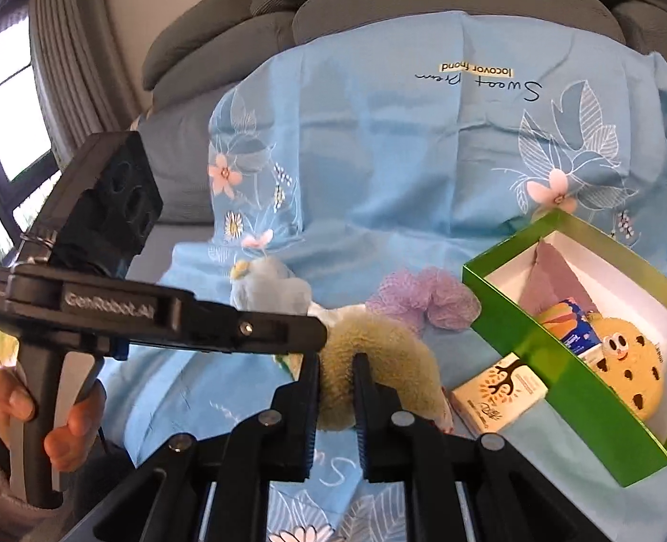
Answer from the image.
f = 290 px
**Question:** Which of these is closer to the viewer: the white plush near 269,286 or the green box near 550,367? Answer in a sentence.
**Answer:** Comparing how far the white plush near 269,286 and the green box near 550,367 are from the camera, the nearer is the green box.

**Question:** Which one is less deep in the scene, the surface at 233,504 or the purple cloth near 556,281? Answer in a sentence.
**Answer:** Between the surface at 233,504 and the purple cloth near 556,281, the one more in the foreground is the surface at 233,504.

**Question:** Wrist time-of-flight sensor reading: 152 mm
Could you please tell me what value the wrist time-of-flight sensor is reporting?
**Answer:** The wrist time-of-flight sensor is reporting 152 mm.

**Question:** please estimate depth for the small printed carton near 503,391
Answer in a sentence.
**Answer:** In this image, the depth of the small printed carton near 503,391 is roughly 195 millimetres.

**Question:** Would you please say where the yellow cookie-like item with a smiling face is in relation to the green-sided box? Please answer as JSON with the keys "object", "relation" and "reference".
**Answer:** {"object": "yellow cookie-like item with a smiling face", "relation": "in", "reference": "green-sided box"}

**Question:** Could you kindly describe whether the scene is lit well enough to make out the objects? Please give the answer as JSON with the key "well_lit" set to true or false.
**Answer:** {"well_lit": true}

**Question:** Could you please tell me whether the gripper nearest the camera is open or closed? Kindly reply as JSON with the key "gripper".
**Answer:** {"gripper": "open"}

